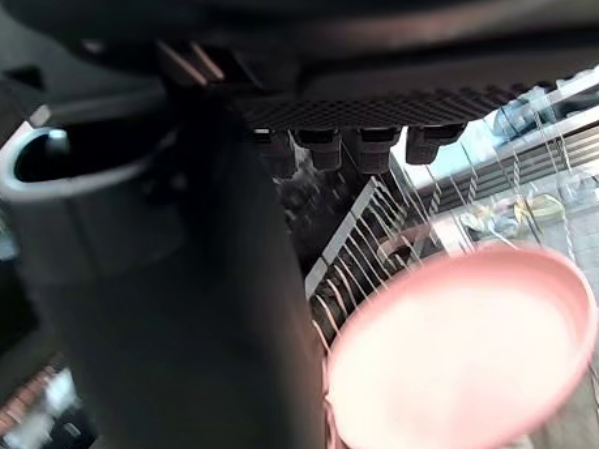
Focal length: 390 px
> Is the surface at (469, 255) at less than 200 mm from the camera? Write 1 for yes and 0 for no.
0
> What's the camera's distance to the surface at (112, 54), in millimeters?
49 mm
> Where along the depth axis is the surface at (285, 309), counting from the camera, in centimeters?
6.3 cm
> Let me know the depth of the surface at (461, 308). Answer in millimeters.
333 mm
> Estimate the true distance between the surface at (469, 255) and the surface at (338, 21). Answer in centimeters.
36.2 cm
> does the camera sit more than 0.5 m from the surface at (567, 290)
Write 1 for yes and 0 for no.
0
